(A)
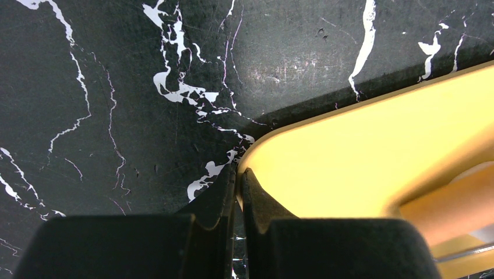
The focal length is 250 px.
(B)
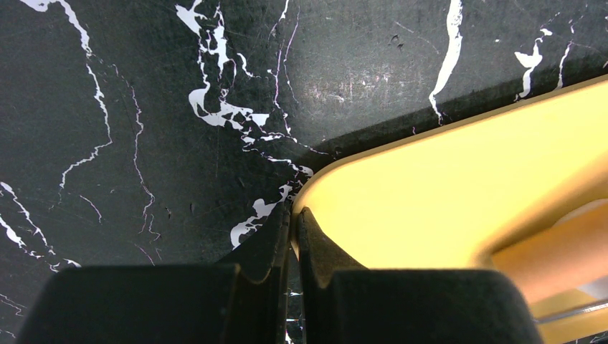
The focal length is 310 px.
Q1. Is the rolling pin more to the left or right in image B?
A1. right

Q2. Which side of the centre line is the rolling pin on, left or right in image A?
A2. right

